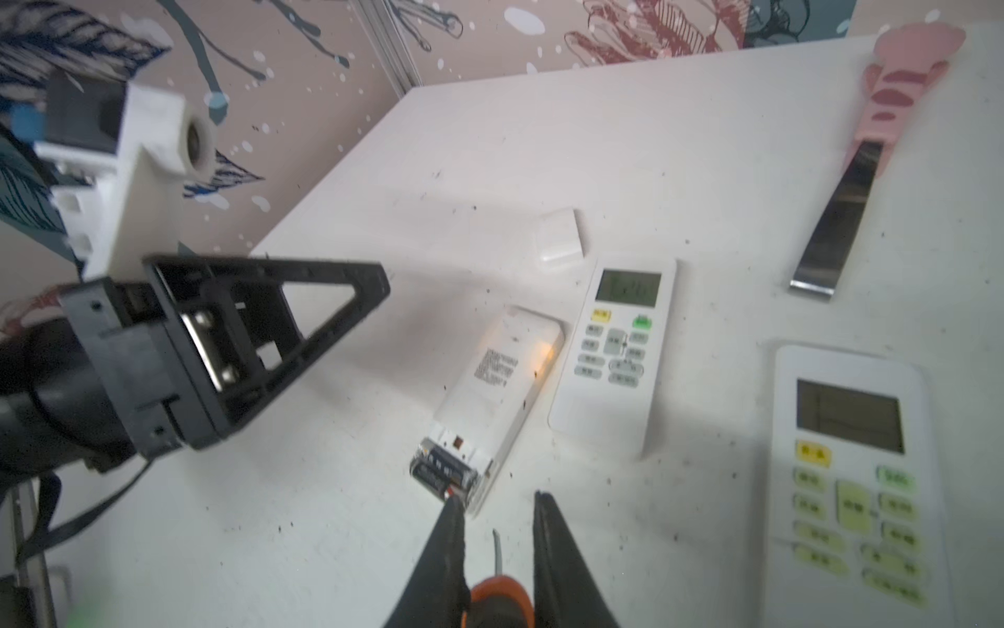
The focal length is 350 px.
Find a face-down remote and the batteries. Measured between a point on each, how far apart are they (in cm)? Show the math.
Face-down remote: pixel (502, 374), depth: about 23.0 cm
Batteries: pixel (441, 471), depth: about 21.2 cm
Difference in the image plane: about 6.3 cm
Depth difference = 23.0 - 21.2 = 1.8 cm
Straight-line distance = sqrt(difference in the image plane^2 + depth difference^2) = sqrt(6.3^2 + 1.8^2) = 6.6 cm
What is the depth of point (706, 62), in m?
0.380
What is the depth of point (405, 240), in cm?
38.5
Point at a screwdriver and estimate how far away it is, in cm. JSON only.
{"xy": [497, 595], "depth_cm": 7.3}
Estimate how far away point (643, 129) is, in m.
0.352
